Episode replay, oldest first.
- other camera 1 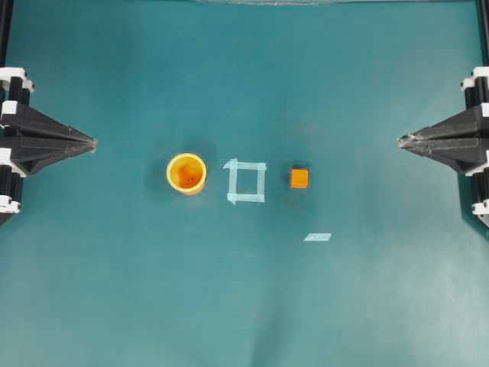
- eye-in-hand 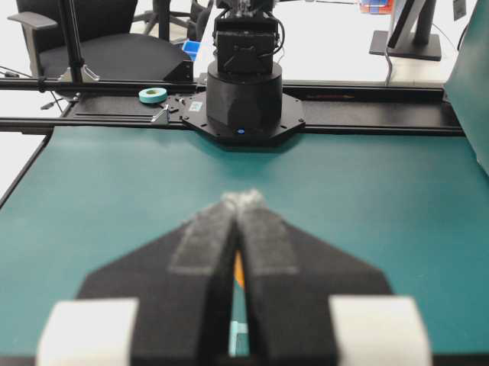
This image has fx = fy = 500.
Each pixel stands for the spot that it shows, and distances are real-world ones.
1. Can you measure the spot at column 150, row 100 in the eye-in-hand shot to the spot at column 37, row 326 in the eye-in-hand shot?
0.517 m.
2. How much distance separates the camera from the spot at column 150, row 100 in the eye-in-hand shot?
0.899 m.
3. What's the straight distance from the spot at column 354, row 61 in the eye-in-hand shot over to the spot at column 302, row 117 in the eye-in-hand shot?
0.385 m.
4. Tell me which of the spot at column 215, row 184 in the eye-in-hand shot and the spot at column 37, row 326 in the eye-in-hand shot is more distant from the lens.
The spot at column 215, row 184 in the eye-in-hand shot.
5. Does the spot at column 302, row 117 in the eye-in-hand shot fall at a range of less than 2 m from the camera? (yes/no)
Yes.
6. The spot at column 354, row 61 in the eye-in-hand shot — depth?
1.132 m.
